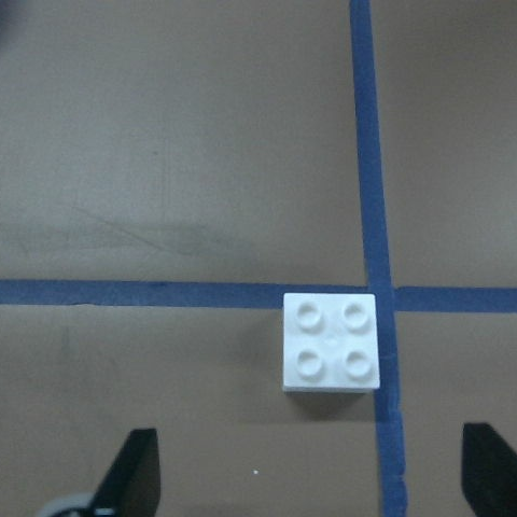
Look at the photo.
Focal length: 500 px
**What vertical correction in the tool frame aligns the tool tip with the white block?**
About 31mm up.

**How far do I shift left or right to line up with the white block?**
Close to 8mm right.

**What forward advance puts the fingertips level with the white block?**
Something like 11mm.

